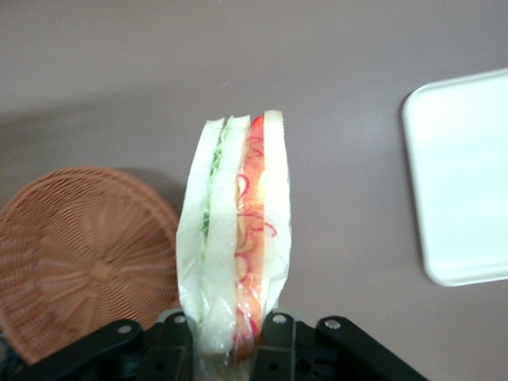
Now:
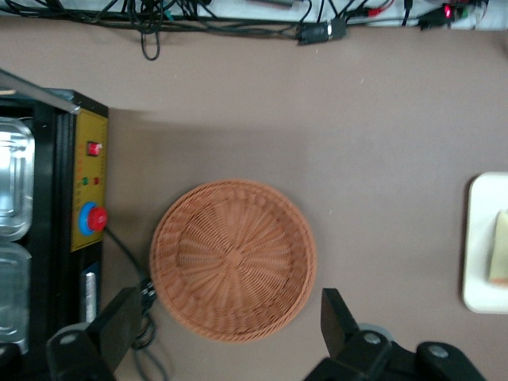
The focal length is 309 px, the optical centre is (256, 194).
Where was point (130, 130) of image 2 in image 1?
out of view
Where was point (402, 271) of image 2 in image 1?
[333, 249]
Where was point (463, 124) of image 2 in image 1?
[375, 24]
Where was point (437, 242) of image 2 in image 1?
[373, 199]
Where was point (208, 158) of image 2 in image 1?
[51, 150]
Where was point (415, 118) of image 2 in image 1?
[304, 33]
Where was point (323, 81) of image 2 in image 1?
[169, 15]
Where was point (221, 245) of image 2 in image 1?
[85, 257]
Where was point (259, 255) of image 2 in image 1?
[134, 262]
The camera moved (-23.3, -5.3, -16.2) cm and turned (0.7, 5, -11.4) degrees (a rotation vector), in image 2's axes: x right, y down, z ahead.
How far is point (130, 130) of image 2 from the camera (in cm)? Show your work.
Match in image 1: out of view, so can't triangulate
Depth ≈ 58.9 cm
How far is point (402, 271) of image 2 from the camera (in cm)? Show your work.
Match in image 1: (333, 249)
Lens distortion: small
Without the rotation = (333, 249) rotated by (-0.7, -5, 11.4) degrees = (293, 263)
Disparity in x = 293 − 402 = -109 px
Pixels from centre = 293 − 256 = 37 px
Depth = (focal length × move right − pixels from centre × move ahead) ÷ disparity = (309 × (-23.3) − 37 × (-16.2)) ÷ (-109) = (-7199.7 − (-599.4)) ÷ (-109) = -6600.3 ÷ (-109) = 60.6 cm
